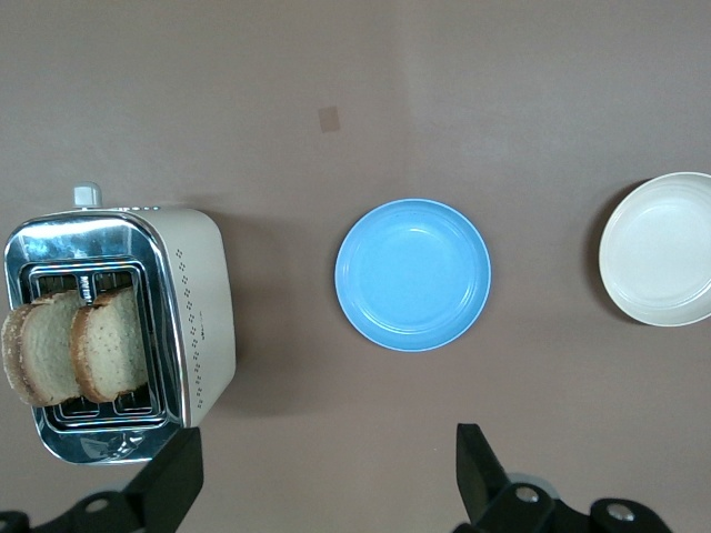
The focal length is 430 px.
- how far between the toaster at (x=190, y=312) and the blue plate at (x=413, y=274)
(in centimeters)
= 27.9
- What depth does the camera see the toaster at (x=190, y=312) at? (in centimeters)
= 43.4
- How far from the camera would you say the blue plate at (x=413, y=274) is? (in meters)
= 0.567
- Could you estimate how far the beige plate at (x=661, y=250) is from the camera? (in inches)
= 21.5
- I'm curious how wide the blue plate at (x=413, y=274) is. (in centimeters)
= 20.1
